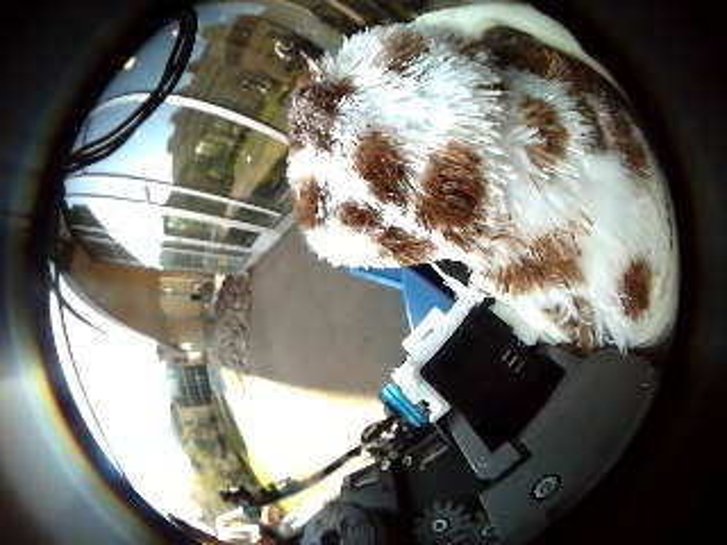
Input: depth of pixel <241, 141>
(in feet) Use a full sentence.
Output: The distance between the lens and pixel <241, 141> is 3.8 ft.
Input: Please compute the straight-line distance between pixel <269, 355> and pixel <369, 312>. (in feet) Use a full sentence.
Output: The distance of pixel <269, 355> from pixel <369, 312> is about 8.2 ft.
Input: Nearer to camera: pixel <269, 355>, or pixel <251, 359>? Use a full sentence.
Output: Of pixel <269, 355> and pixel <251, 359>, nearest the camera position is pixel <269, 355>.
Input: Estimate the camera's range to pixel <369, 312>. (in feet) Use a full sentence.
Output: Pixel <369, 312> lies at roughly 4.8 ft from the camera.
Input: How far is pixel <241, 141> to pixel <305, 282>? (in feet) Use a full sentence.
Output: The estimated distance from pixel <305, 282> to pixel <241, 141> is 5.7 ft.
